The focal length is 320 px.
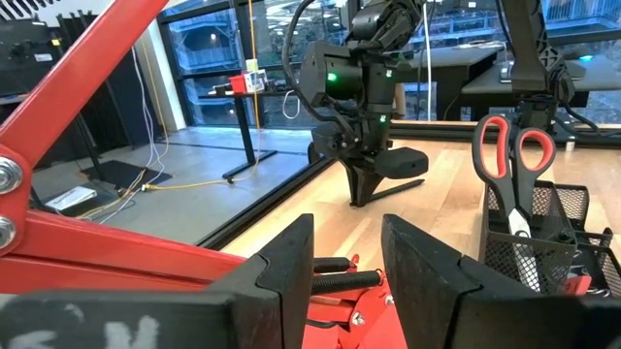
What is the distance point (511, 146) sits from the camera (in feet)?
1.056

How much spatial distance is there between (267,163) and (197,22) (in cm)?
247.3

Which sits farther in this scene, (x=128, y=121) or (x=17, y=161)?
(x=128, y=121)

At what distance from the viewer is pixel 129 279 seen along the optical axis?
0.104 metres

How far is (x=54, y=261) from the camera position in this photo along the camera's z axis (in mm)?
90

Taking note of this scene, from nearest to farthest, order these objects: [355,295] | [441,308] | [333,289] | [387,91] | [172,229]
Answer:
[441,308] < [333,289] < [355,295] < [387,91] < [172,229]

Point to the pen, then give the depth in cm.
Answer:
[394,190], 51.0 cm

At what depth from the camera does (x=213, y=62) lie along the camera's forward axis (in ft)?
14.295

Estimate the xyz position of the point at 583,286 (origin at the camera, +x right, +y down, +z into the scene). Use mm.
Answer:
(221, 89, 254)

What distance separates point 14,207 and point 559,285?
334 millimetres

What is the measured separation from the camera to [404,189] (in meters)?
0.516

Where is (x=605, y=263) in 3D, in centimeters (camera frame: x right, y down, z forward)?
(25.7, 7.5, 27.3)

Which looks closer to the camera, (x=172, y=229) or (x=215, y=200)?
(x=172, y=229)

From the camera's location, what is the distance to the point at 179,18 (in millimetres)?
4331

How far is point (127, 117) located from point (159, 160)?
2.939 feet

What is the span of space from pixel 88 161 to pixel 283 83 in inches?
111.62

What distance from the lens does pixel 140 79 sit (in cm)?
412.4

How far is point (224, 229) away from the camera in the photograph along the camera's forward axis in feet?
1.404
